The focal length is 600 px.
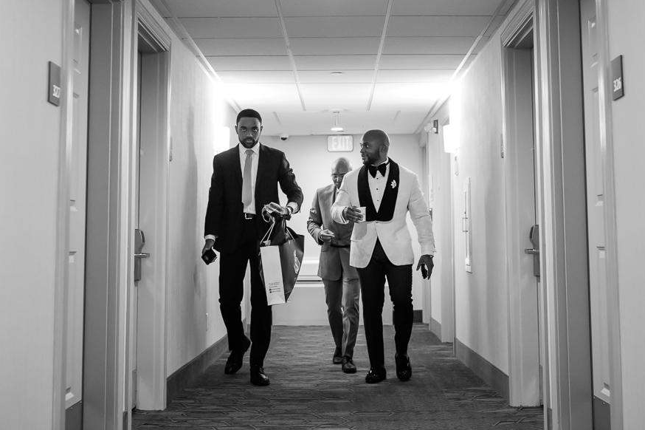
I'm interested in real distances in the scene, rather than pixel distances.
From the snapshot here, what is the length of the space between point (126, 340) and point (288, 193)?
1460mm

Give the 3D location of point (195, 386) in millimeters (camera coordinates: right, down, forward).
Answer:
(-774, 1044, 3643)

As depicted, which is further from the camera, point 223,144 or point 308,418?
point 223,144

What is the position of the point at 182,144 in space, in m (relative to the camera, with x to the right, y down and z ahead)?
(-0.86, -0.43, 3.67)

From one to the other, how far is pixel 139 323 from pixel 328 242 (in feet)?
4.85

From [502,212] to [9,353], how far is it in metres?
2.53

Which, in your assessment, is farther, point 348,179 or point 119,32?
point 348,179

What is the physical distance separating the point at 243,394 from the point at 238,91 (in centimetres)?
260

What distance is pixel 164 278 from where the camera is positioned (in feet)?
10.3

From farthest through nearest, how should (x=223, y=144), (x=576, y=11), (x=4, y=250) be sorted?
(x=223, y=144) → (x=576, y=11) → (x=4, y=250)

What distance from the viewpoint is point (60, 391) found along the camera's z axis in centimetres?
189

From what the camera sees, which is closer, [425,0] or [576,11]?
[576,11]

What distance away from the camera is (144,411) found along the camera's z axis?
3079mm

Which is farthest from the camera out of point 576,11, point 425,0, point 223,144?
point 223,144

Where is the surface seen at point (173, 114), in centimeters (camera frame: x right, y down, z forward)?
(-86, -58, 344)

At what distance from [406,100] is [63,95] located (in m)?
3.88

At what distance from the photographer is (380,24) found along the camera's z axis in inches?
134

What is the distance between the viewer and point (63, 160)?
1901 mm

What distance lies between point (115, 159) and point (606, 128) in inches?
73.4

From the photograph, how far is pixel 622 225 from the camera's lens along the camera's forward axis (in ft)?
5.73

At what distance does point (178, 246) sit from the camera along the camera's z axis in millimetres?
3514

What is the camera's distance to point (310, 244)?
24.3 ft

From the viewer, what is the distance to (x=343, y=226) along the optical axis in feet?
13.5
